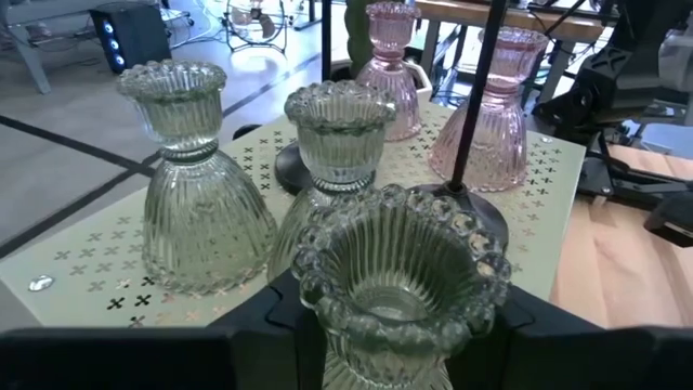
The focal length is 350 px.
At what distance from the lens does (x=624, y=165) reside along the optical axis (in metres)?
0.484

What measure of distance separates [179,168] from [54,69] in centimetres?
396.5

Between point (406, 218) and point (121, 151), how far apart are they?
7.681 ft

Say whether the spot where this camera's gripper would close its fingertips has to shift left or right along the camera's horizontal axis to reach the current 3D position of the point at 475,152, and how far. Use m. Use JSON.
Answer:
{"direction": "right", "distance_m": 0.073}

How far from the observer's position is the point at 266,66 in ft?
10.569

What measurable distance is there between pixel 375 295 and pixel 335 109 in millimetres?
67

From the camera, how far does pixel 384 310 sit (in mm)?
94

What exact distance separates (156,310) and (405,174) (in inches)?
6.99

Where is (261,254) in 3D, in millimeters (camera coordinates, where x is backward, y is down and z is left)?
(-177, 28, 44)

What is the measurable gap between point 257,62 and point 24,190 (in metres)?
2.185

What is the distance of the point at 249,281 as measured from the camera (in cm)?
17.4

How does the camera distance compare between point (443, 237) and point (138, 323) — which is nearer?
point (443, 237)

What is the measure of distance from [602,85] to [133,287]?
50.0 cm

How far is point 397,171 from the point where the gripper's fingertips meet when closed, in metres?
0.160

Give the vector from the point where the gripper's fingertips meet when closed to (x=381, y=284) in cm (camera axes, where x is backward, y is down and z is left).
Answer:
(1.6, 0.4, 0.1)

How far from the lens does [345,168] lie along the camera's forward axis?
130 millimetres

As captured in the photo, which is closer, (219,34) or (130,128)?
(130,128)

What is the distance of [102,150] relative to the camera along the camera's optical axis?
200.1 cm

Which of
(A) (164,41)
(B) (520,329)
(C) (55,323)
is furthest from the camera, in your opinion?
(A) (164,41)

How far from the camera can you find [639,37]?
37.4 centimetres

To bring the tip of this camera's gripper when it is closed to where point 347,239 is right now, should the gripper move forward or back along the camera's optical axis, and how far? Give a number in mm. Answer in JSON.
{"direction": "back", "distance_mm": 26}

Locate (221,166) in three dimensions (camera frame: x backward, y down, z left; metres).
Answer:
(-0.160, -0.015, 0.058)

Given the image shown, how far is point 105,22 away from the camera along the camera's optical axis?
2.650 m

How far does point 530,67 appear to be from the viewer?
0.208 metres

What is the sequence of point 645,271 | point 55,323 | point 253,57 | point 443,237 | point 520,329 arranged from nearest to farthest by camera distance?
point 520,329, point 443,237, point 55,323, point 645,271, point 253,57

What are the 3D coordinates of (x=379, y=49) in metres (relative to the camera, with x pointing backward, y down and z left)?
(-0.260, -0.111, -0.023)

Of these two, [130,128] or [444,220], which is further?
[130,128]
